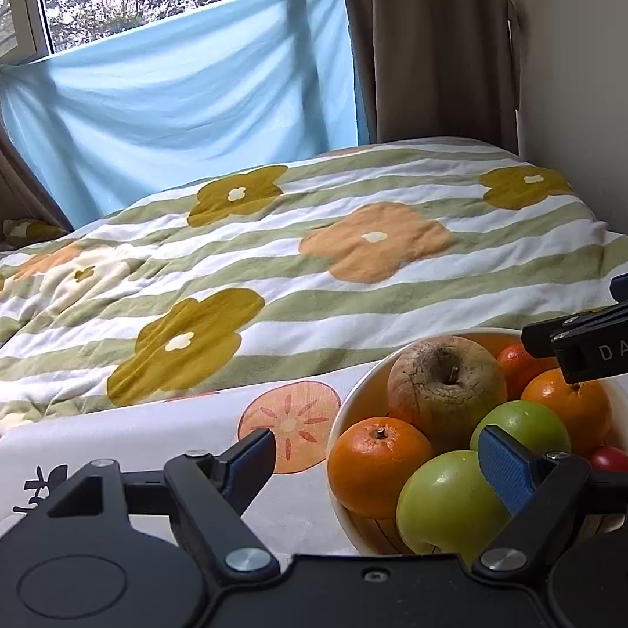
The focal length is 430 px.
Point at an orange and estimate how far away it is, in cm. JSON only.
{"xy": [369, 465], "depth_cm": 20.7}
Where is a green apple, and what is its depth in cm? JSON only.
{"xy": [449, 509], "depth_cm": 16.4}
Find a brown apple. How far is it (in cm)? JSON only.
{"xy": [443, 386], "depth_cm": 24.5}
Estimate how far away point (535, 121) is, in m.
1.178
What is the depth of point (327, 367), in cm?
59.9
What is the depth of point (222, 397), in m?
0.341
